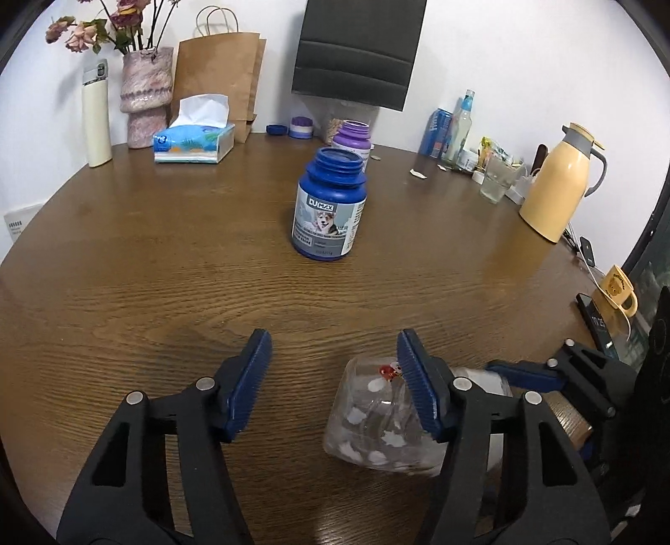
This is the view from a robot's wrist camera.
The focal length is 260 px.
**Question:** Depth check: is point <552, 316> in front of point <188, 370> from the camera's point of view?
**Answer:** no

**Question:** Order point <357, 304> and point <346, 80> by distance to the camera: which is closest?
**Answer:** point <357, 304>

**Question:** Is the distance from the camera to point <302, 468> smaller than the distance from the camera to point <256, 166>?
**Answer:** yes

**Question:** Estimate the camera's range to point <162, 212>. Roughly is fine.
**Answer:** approximately 26 cm

